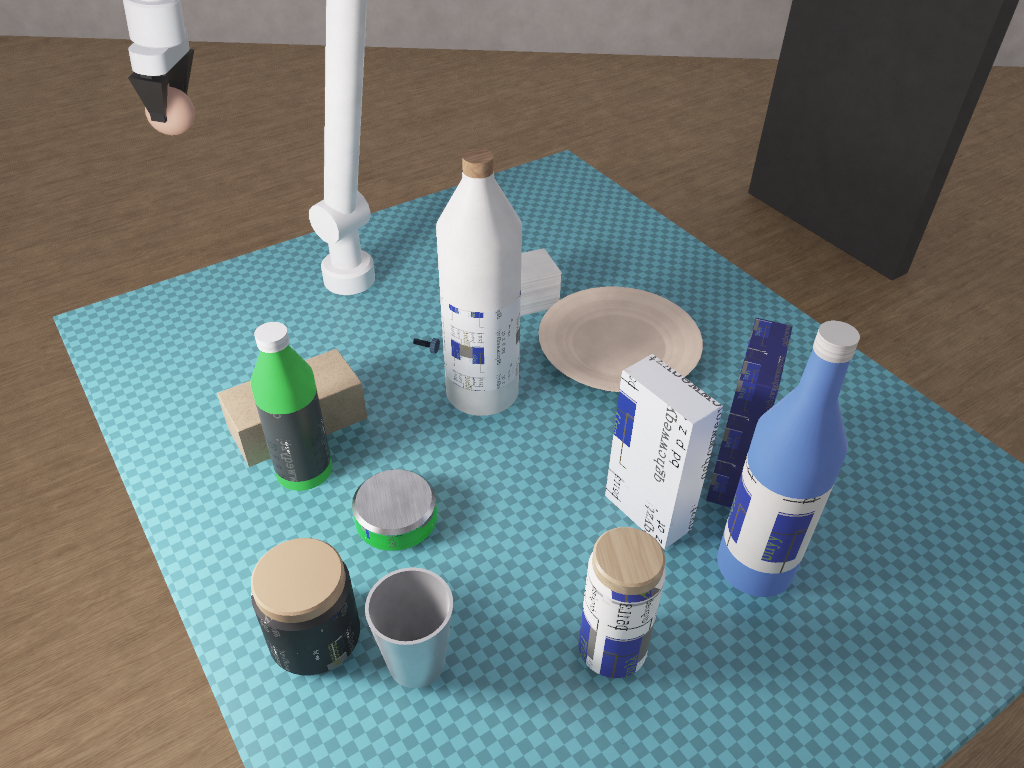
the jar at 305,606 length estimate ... 12.1 centimetres
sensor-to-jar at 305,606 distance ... 68.6 centimetres
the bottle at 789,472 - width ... 7.3 centimetres
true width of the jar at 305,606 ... 8.0 centimetres
